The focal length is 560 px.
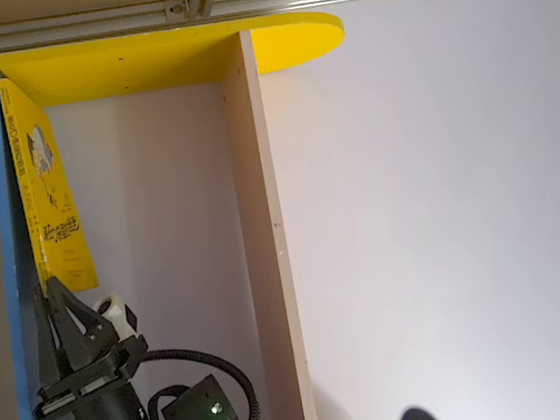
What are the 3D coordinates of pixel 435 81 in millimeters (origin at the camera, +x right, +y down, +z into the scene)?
(213, -175, 832)

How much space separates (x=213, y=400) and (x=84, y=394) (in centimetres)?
12.1

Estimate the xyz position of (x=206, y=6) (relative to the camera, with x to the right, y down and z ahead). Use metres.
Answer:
(-0.096, -0.246, 0.697)

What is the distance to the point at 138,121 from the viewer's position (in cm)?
74.1

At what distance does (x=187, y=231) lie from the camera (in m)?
0.756

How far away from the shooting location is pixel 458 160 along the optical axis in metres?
0.838

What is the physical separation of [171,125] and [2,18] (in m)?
0.257

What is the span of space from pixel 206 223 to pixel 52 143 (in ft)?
0.753

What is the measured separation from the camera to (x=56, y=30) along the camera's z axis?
69.4 centimetres

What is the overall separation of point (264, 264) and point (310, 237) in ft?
0.528

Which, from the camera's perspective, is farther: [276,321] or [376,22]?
[376,22]

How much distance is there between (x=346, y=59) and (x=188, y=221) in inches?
12.07

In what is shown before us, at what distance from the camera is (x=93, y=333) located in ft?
1.704

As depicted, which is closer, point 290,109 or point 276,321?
point 276,321

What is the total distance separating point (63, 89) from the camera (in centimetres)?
65.6

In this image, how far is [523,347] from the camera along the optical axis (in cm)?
85.5

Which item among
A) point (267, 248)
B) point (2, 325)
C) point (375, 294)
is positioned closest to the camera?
point (267, 248)

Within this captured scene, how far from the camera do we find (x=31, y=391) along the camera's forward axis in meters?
0.533

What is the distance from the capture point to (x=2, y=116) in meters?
0.523

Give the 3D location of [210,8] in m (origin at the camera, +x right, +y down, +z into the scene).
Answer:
(-0.092, -0.247, 0.709)

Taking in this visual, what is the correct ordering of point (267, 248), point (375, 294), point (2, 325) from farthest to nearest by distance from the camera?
point (375, 294) > point (2, 325) > point (267, 248)

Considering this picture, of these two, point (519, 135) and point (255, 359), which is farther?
point (519, 135)

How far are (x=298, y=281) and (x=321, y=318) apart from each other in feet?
0.175
